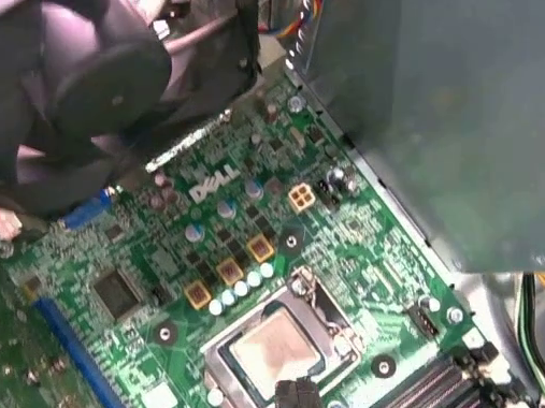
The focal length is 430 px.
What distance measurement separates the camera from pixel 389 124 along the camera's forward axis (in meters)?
0.182

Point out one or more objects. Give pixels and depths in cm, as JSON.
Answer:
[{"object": "big grey box", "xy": [465, 105], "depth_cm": 13.3}, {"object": "round black fan", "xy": [88, 83], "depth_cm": 10.6}, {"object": "cpu", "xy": [277, 349], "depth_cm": 19.7}, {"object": "motherboard", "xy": [143, 244], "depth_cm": 20.9}]

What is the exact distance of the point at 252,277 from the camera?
202mm

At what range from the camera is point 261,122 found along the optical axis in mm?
222

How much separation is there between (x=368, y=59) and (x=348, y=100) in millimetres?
37

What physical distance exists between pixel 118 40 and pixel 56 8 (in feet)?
0.048

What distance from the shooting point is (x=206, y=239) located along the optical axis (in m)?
0.211

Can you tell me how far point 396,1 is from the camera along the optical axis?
13.2cm

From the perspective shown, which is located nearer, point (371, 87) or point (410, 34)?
point (410, 34)

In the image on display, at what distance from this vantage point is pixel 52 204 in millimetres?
144

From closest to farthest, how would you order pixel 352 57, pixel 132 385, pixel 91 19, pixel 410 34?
pixel 91 19, pixel 410 34, pixel 352 57, pixel 132 385

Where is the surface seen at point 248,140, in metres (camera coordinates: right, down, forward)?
(-0.012, -0.032, 0.216)

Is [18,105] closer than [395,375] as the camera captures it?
Yes

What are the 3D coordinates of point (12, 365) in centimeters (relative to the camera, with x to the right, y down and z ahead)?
(-9.3, 5.8, 14.7)

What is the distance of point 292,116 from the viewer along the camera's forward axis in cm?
22.4

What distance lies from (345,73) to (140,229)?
0.122 metres

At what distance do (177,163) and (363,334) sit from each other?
0.126 metres

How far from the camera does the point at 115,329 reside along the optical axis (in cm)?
20.1
